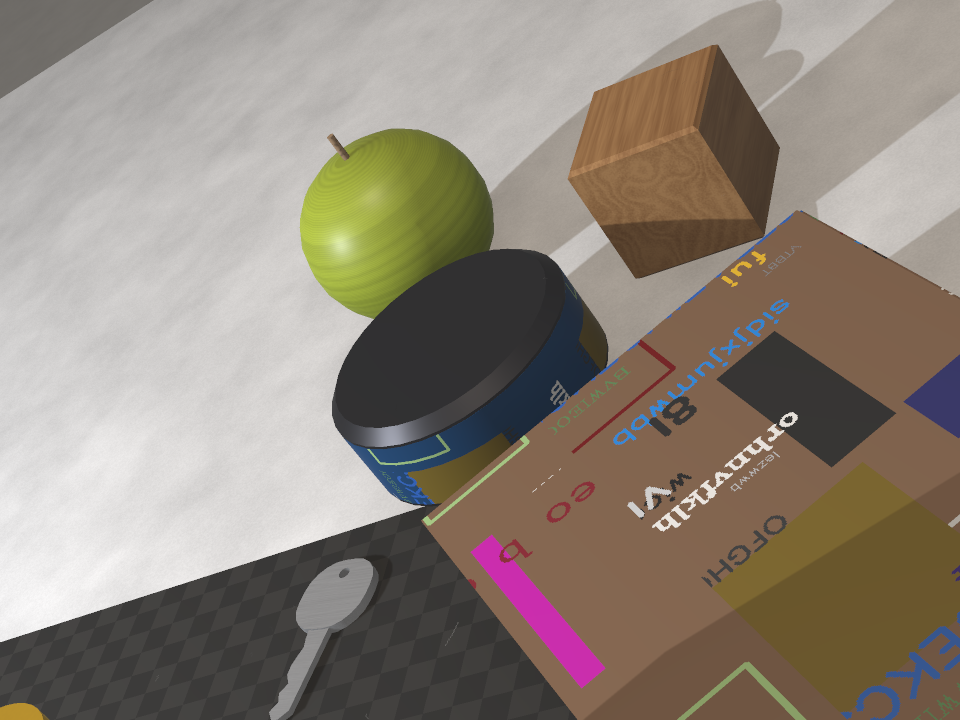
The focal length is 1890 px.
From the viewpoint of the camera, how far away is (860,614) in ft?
1.330

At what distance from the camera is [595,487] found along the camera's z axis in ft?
1.610

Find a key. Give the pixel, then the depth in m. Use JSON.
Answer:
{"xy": [323, 619], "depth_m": 0.565}

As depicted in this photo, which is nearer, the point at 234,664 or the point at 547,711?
the point at 547,711

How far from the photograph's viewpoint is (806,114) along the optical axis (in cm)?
63.1

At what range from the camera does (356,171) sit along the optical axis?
0.641 metres

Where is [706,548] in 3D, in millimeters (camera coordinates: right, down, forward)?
(54, 45, 449)

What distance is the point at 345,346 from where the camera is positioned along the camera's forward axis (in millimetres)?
692

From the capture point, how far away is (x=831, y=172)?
597mm

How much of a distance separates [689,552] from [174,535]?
26.2 cm

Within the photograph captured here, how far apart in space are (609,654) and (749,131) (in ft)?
0.729

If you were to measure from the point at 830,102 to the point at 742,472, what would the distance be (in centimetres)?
20.7

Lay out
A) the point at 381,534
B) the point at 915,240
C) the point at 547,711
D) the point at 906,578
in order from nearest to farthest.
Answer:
1. the point at 906,578
2. the point at 547,711
3. the point at 915,240
4. the point at 381,534

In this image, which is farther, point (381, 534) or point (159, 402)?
point (159, 402)

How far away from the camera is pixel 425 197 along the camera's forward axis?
635 mm

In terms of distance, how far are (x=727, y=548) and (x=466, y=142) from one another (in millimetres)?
348

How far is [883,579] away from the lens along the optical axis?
409mm

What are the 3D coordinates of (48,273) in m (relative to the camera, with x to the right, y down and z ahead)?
(-0.208, -0.042, 0.914)
